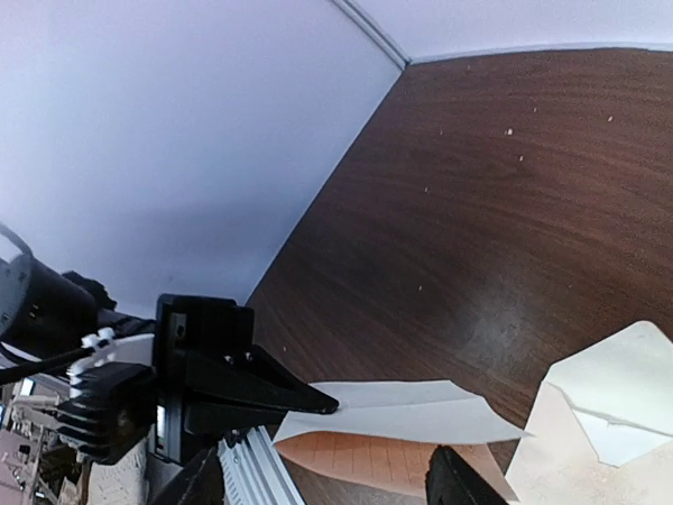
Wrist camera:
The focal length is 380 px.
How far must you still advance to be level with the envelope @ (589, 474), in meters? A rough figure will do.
~0.07 meters

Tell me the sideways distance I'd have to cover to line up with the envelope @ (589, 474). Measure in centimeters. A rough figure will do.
20 centimeters to the right

